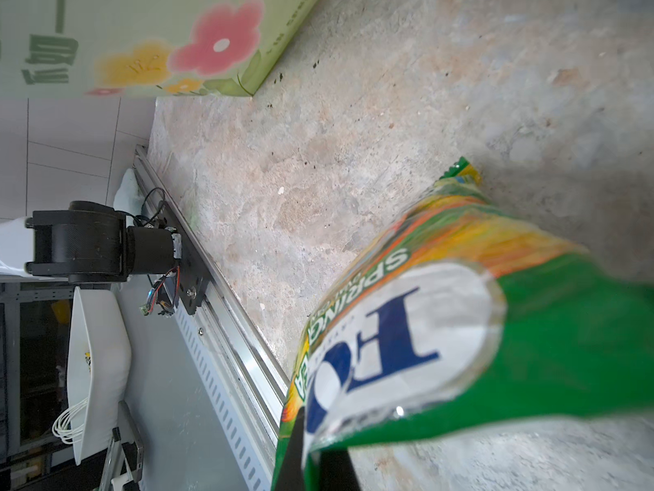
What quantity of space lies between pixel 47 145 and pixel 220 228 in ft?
1.483

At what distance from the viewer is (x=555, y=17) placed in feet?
0.463

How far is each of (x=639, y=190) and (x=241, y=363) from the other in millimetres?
327

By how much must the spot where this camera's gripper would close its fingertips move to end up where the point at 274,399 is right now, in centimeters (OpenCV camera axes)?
(-4.7, 8.5, 16.9)

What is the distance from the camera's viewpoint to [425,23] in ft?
0.601

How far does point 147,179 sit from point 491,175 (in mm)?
595

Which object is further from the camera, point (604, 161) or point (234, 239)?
point (234, 239)

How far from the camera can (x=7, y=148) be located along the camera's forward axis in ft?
1.575

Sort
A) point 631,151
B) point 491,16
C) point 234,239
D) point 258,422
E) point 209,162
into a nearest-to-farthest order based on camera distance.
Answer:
point 631,151 → point 491,16 → point 258,422 → point 234,239 → point 209,162

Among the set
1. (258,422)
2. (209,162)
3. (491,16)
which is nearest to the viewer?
(491,16)

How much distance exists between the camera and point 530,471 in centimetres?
13.3

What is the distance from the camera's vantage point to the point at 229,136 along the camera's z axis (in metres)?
0.342

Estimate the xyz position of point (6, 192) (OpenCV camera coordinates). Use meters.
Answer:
(-0.613, -0.097, 0.508)

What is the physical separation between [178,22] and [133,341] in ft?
1.967

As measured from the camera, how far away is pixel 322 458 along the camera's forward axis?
2.65 inches

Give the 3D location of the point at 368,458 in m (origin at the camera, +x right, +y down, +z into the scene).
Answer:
(0.030, 0.144, 0.191)

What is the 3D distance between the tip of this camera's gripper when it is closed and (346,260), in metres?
0.132

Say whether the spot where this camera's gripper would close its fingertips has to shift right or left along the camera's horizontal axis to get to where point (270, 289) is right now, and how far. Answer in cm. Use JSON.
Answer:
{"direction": "left", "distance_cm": 5.3}

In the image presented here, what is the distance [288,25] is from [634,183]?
0.237 m

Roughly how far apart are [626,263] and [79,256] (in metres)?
0.435

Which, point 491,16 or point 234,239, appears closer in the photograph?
point 491,16

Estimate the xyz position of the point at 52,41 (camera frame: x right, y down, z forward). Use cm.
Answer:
(-12.7, -8.8, 12.8)

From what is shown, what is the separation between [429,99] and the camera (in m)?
0.178

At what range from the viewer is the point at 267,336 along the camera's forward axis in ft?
0.902

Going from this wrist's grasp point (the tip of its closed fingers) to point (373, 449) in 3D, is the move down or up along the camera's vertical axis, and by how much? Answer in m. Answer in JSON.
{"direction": "down", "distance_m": 0.079}

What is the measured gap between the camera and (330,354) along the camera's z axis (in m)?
0.078

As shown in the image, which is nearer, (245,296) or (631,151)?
(631,151)
